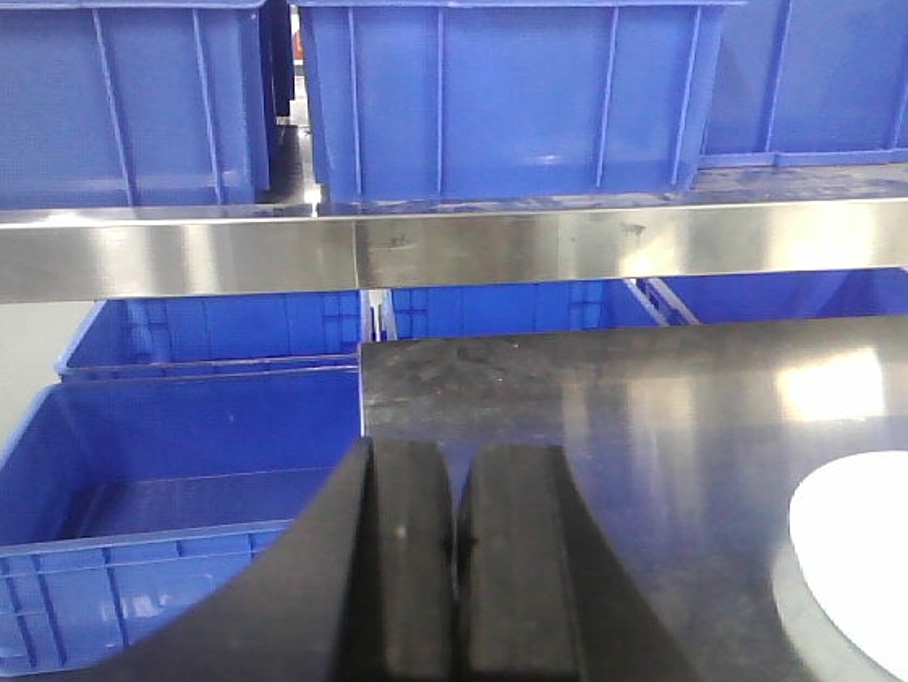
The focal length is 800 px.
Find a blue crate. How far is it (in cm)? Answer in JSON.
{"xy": [455, 88], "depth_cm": 61.8}
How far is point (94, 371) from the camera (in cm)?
108.9
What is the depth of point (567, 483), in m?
0.105
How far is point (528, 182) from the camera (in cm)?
65.7
